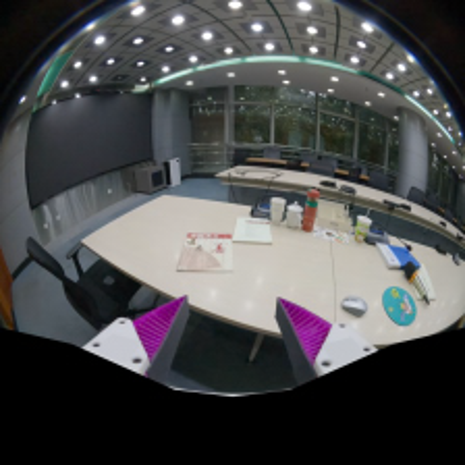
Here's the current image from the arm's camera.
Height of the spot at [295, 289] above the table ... 0.0 cm
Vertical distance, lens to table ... 44.0 cm
